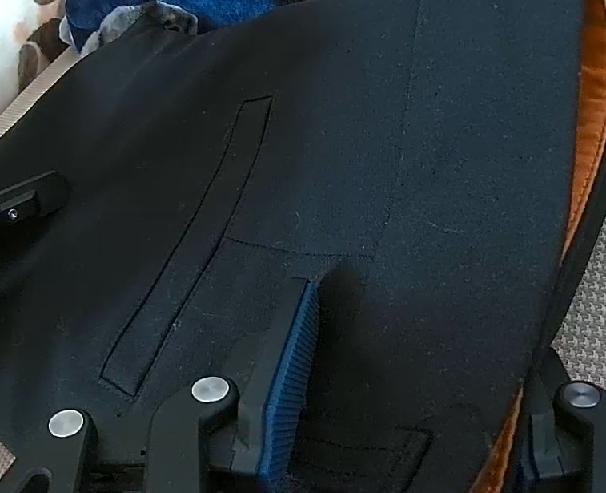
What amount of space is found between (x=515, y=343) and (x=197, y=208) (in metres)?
0.117

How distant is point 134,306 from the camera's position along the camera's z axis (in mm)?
160

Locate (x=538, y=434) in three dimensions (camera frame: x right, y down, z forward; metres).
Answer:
(0.036, 0.032, 0.069)

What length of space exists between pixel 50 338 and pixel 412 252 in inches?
5.84

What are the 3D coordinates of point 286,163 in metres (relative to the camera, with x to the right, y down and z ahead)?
(-0.005, -0.025, 0.149)

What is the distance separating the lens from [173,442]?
0.240ft

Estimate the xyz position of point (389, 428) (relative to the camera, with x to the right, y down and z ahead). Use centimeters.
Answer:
(1.5, 3.5, 8.9)

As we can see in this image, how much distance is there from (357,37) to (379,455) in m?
0.124

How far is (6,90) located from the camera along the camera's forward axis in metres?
0.435

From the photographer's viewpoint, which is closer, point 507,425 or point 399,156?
point 507,425

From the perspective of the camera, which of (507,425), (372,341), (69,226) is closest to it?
(507,425)

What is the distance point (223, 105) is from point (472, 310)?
0.131 m

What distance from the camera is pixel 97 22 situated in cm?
32.0

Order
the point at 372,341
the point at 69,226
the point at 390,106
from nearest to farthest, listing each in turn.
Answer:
1. the point at 372,341
2. the point at 390,106
3. the point at 69,226

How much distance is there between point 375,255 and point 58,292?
0.142m

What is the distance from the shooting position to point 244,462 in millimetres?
73

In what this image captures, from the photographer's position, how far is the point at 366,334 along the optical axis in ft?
0.346

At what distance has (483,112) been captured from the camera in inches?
4.25

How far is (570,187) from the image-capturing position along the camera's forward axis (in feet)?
0.296

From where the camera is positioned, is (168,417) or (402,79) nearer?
(168,417)

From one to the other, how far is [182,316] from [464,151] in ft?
0.308

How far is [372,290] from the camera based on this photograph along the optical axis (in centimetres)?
11.0

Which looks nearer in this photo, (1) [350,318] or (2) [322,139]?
(1) [350,318]
